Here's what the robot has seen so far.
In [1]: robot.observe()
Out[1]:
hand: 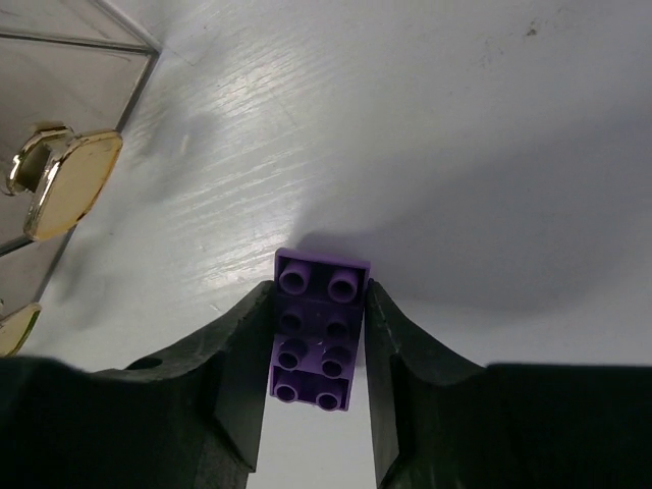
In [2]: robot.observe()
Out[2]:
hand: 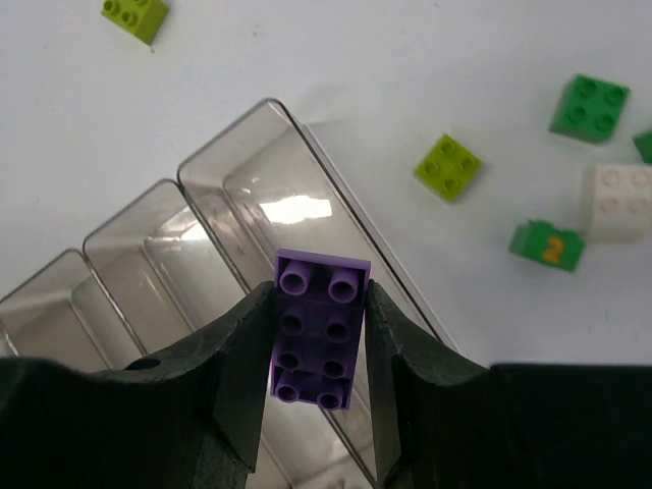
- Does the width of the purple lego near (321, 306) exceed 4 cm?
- nope
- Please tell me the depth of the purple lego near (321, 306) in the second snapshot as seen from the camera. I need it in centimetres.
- The camera is 13.9 cm from the purple lego near (321, 306) in the second snapshot.
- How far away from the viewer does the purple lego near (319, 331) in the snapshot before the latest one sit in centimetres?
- I'd say 14.3 cm.
